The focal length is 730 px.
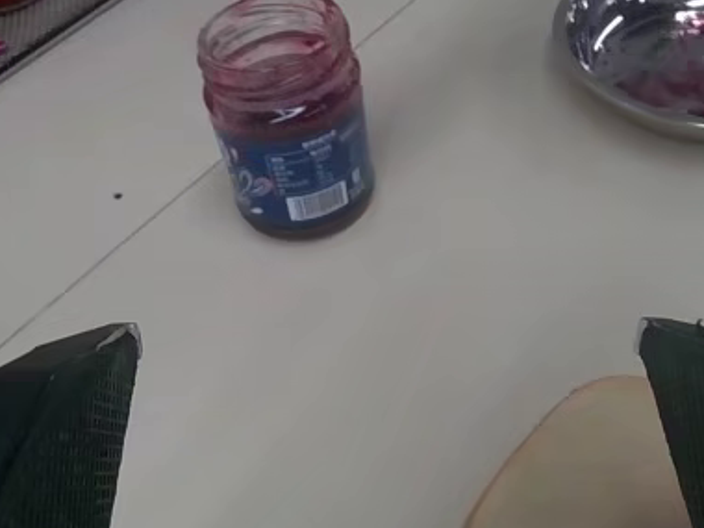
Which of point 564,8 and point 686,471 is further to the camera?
point 564,8

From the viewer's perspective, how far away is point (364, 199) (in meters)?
0.295

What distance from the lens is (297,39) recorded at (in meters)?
0.251

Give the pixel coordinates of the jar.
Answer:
[284,110]

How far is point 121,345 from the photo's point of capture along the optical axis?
0.308ft

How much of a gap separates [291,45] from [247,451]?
13.7cm

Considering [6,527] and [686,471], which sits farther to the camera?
[686,471]

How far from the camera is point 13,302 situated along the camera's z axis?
0.954 feet

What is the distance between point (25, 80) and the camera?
399mm

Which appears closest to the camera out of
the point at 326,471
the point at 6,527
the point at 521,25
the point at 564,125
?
the point at 6,527

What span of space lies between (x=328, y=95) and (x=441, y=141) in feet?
0.282

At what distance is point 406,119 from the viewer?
33.6cm

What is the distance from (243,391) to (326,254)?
0.220ft

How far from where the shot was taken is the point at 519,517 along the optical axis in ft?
0.662

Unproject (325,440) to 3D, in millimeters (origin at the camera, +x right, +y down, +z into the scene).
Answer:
(-9, 57, 236)

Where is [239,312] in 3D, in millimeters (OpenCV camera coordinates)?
(-42, 18, 276)

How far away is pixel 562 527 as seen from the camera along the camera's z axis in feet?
0.651

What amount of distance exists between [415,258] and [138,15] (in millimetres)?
256
